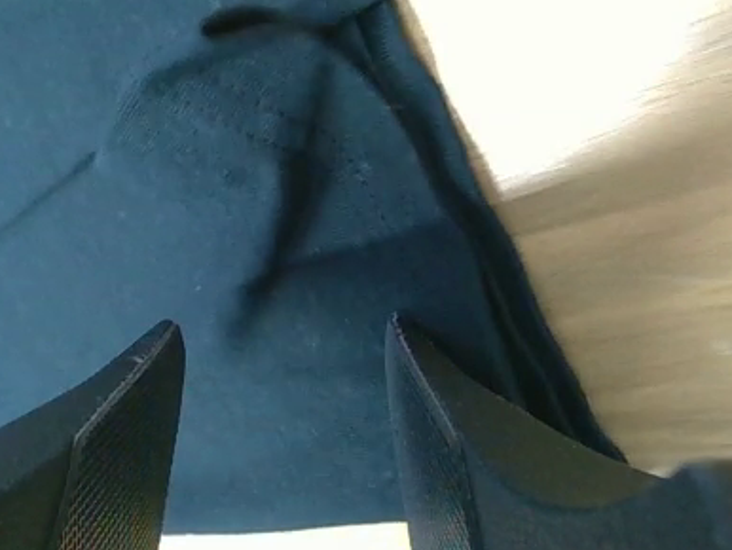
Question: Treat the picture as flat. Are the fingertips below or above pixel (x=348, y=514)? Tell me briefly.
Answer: The fingertips appear above pixel (x=348, y=514) in the picture.

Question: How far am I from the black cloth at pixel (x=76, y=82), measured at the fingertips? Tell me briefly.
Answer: Estimated at 8.0 centimeters.

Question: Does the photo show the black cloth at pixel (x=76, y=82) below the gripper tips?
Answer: No.

